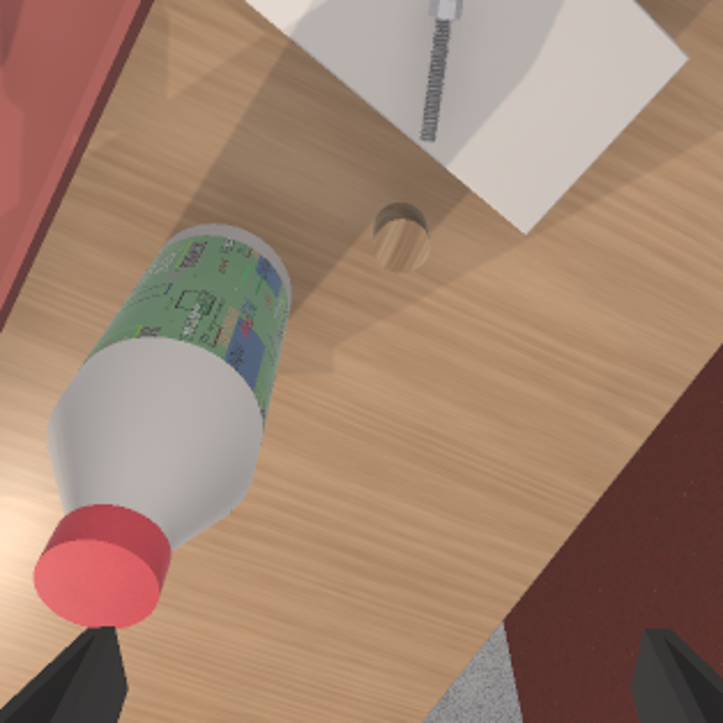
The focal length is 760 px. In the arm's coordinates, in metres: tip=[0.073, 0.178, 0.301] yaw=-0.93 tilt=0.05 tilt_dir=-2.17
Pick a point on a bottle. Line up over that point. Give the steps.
Bottle: pixel (162, 422)
Going straight down, the gripper lands at: (373, 184)
Error right in the image ≈ -0.059 m
Error up in the image ≈ -0.027 m
Image right, in the arm's axes = (cos(yaw), sin(yaw)) = (cos(-0.93), sin(-0.93)) = (0.598, -0.802)
Image up, in the arm's axes = (-sin(yaw), cos(yaw)) = (0.802, 0.598)
Move = error right * image right + error up * image up = -0.059 * (0.598, -0.802) + (-0.027) * (0.802, 0.598) = (-0.057, 0.031) m
New position = tip + move = (0.073, 0.178) + (-0.057, 0.031) = (0.016, 0.209) m
Distance to move = sqrt((-0.057)^2 + 0.031^2) = 0.065 m
Lined up already (within 0.02 m)? 0.065 >= 0.02, so no
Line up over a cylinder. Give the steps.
Cylinder: pixel (401, 238)
Going straight down, the gripper lands at: (373, 184)
Error right in the image ≈ 0.011 m
Error up in the image ≈ -0.016 m
Image right, in the arm's axes = (cos(yaw), sin(yaw)) = (cos(-0.93), sin(-0.93)) = (0.598, -0.802)
Image up, in the arm's axes = (-sin(yaw), cos(yaw)) = (0.802, 0.598)
Move = error right * image right + error up * image up = 0.011 * (0.598, -0.802) + (-0.016) * (0.802, 0.598) = (-0.006, -0.018) m
New position = tip + move = (0.073, 0.178) + (-0.006, -0.018) = (0.067, 0.160) m
Distance to move = sqrt((-0.006)^2 + (-0.018)^2) = 0.019 m
Lined up already (within 0.02 m)? 0.019 < 0.02, so yes
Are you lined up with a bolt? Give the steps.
Bolt: pixel (438, 58)
Going straight down, the gripper lands at: (373, 184)
Error right in the image ≈ 0.021 m
Error up in the image ≈ 0.054 m
Image right, in the arm's axes = (cos(yaw), sin(yaw)) = (cos(-0.93), sin(-0.93)) = (0.598, -0.802)
Image up, in the arm's axes = (-sin(yaw), cos(yaw)) = (0.802, 0.598)
Move = error right * image right + error up * image up = 0.021 * (0.598, -0.802) + 0.054 * (0.802, 0.598) = (0.056, 0.015) m
New position = tip + move = (0.073, 0.178) + (0.056, 0.015) = (0.129, 0.193) m
Distance to move = sqrt(0.056^2 + 0.015^2) = 0.058 m
Lined up (within 0.02 m)? 0.058 >= 0.02, so no
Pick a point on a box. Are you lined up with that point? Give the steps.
Box: pixel (507, 51)
Going straight down, the gripper lands at: (373, 184)
Error right in the image ≈ 0.046 m
Error up in the image ≈ 0.055 m
Image right, in the arm's axes = (cos(yaw), sin(yaw)) = (cos(-0.93), sin(-0.93)) = (0.598, -0.802)
Image up, in the arm's axes = (-sin(yaw), cos(yaw)) = (0.802, 0.598)
Move = error right * image right + error up * image up = 0.046 * (0.598, -0.802) + 0.055 * (0.802, 0.598) = (0.072, -0.004) m
New position = tip + move = (0.073, 0.178) + (0.072, -0.004) = (0.145, 0.174) m
Distance to move = sqrt(0.072^2 + (-0.004)^2) = 0.072 m
Lined up (within 0.02 m)? 0.072 >= 0.02, so no
